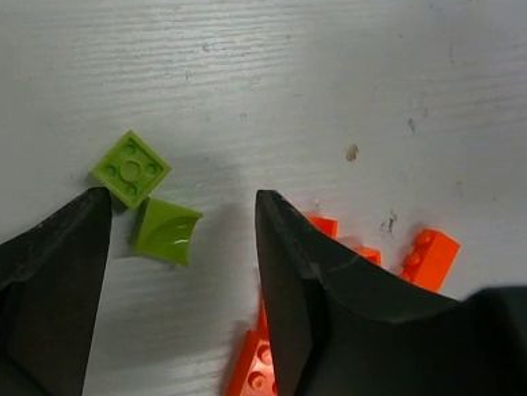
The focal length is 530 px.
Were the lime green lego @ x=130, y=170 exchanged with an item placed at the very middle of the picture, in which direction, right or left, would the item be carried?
Left.

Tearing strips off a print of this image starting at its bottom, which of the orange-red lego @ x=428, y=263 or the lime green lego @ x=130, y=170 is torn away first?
The orange-red lego.

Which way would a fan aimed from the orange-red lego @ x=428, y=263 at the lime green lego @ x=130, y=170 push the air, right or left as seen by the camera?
Left.

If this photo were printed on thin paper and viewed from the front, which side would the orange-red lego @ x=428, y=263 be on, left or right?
Right.

